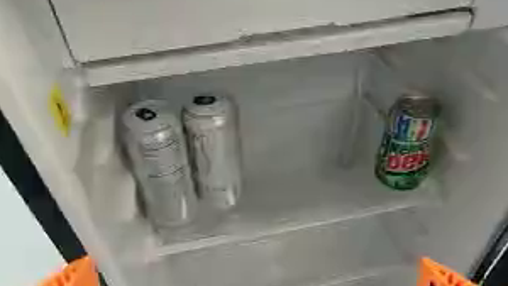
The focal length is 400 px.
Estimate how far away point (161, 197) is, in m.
0.460
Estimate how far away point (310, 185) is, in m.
0.558
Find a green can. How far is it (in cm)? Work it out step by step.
Position in the image: (407, 143)
Edges: (397, 190), (416, 95)
Size in pixels = sqrt((416 - 397)^2 + (190 - 95)^2) = 97 px
True size: about 12.6 cm
Depth = focal length * true size / size in pixels = 400 * 12.6 / 97 = 52.0 cm
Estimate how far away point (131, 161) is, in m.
0.434
